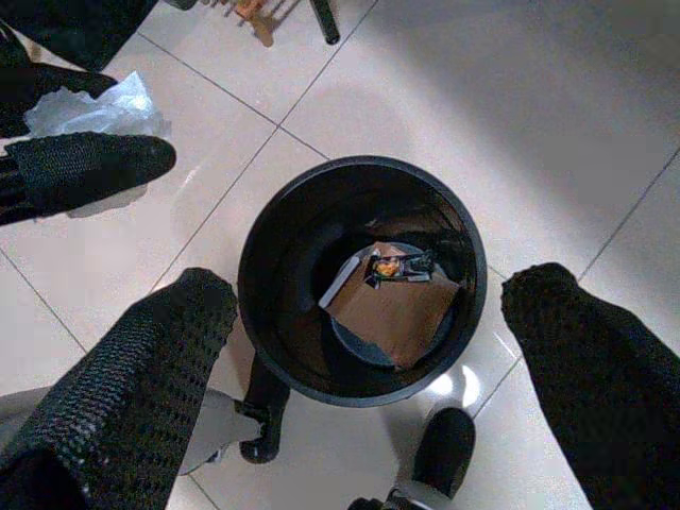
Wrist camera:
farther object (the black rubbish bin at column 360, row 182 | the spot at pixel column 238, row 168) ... The spot at pixel column 238, row 168
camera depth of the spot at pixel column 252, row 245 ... 18.1 inches
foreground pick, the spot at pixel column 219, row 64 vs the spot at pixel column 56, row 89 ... The spot at pixel column 56, row 89
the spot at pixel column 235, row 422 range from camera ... 20.0 inches
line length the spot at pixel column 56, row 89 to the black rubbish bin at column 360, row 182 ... 13.1 inches
